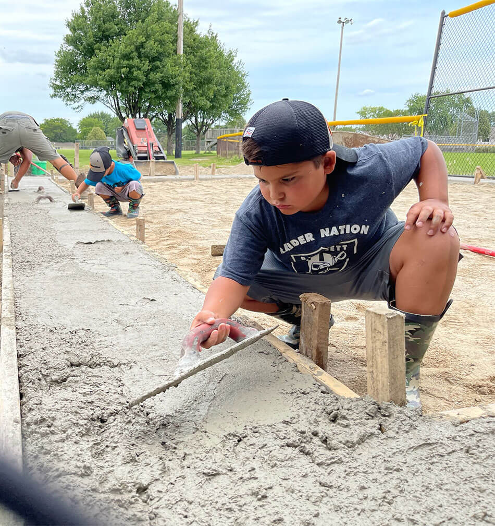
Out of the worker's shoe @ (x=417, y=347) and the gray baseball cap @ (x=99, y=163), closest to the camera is the worker's shoe.
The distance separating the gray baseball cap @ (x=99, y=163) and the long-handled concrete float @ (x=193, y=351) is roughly 2.99 metres.
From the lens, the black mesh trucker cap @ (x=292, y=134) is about 1.46 metres away.
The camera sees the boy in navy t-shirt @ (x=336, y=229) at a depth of 1.65 metres.
